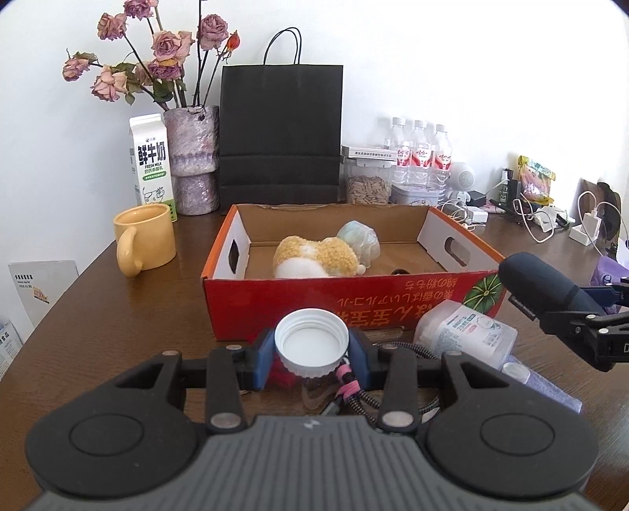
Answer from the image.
Question: As seen in the photo, which lies farther from the camera: the surface at (361, 175) or the table located at (118, 314)?
a: the table located at (118, 314)
b: the surface at (361, 175)
Answer: b

Question: I'd like the distance from the camera to the surface at (129, 222).
a: 21 centimetres
b: 40 centimetres
c: 74 centimetres
d: 11 centimetres
Answer: b

Question: Quick one: the red cardboard box located at (353, 299) nearer the lens than the yellow plush toy located at (315, 255)?
a: No
b: Yes
Answer: b

